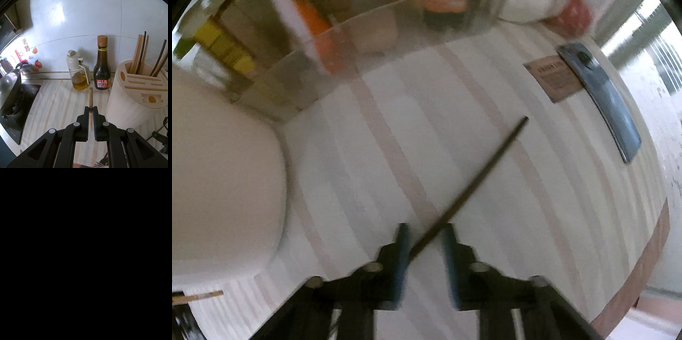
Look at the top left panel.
Euclidean the wooden chopstick at (91,98)–the spot at pixel (38,95): 38.0 centimetres
the spot at pixel (46,48) to the holder at (134,103) straight line: 39.2 centimetres
z offset the spot at pixel (46,48) from the spot at pixel (106,114): 5.6 centimetres
sensor-to-spot at pixel (38,95) distance: 39.4 centimetres
the holder at (134,103) distance to camera: 10.4 centimetres
depth offset the spot at pixel (118,56) relative to the spot at pixel (99,43): 7.5 centimetres
